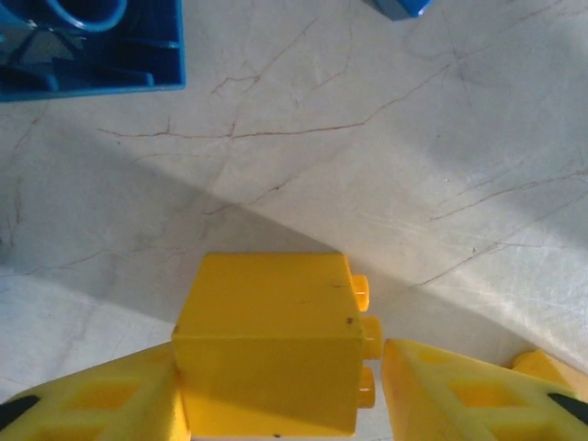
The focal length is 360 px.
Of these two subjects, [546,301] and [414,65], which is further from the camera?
[546,301]

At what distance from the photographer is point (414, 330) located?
11.0 centimetres

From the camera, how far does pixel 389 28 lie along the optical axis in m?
0.07

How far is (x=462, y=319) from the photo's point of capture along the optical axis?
4.24 inches

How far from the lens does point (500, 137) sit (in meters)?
0.08

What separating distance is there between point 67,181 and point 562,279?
0.446 ft

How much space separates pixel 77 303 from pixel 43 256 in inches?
0.68

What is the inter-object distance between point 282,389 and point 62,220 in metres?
0.07

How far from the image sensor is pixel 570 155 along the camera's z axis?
8.5 cm

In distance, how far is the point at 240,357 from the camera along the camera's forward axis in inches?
2.77

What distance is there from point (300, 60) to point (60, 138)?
0.06 meters

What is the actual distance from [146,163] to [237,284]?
36mm

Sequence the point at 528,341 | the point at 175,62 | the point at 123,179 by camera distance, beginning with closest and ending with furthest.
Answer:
the point at 175,62 < the point at 123,179 < the point at 528,341

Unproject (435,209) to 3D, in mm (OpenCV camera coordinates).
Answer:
(37, -3, 92)

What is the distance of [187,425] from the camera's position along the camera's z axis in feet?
0.27

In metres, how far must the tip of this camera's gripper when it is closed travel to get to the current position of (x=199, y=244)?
0.04

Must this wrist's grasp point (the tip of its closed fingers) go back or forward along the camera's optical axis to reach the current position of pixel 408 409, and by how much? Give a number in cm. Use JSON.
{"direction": "back", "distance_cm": 1.9}

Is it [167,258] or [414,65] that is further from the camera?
[167,258]

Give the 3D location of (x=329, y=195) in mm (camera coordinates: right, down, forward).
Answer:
(10, -7, 90)

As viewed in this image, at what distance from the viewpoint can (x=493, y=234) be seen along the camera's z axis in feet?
0.31

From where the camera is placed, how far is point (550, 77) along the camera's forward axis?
0.08m

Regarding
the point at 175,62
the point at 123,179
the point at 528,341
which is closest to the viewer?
the point at 175,62

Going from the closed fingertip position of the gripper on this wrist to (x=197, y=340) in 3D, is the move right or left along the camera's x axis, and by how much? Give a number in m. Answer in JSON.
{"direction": "left", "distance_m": 0.018}

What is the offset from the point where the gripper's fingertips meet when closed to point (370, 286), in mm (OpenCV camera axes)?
(23, -17, 10)

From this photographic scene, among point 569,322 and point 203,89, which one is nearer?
point 203,89

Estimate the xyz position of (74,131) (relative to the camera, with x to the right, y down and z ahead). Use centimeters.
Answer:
(-5.0, -2.1, 8.4)

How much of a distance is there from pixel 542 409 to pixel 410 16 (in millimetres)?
69
